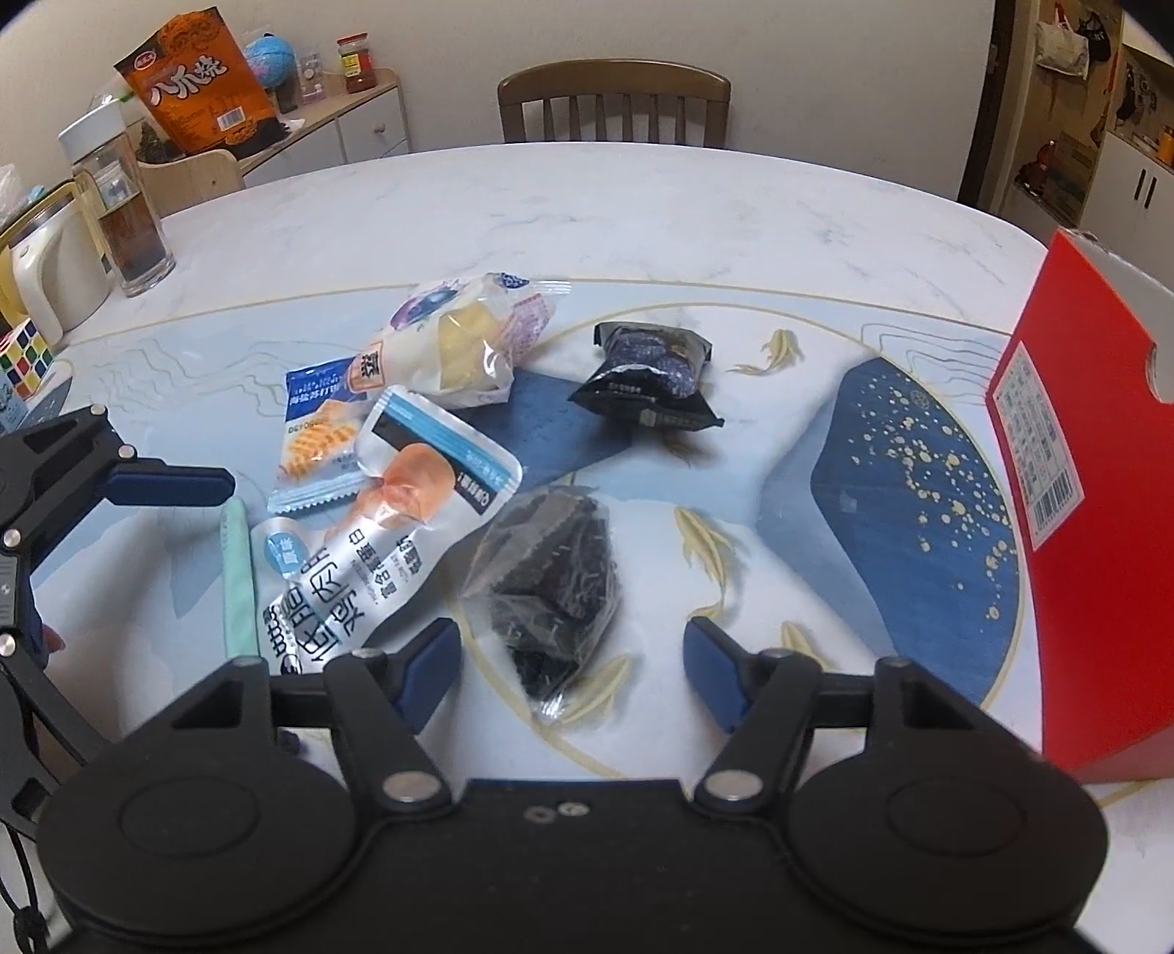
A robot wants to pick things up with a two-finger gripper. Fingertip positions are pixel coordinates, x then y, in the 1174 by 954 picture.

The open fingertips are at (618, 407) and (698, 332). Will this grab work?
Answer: No

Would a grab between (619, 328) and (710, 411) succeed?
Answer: No

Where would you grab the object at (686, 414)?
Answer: [[551, 396], [737, 387]]

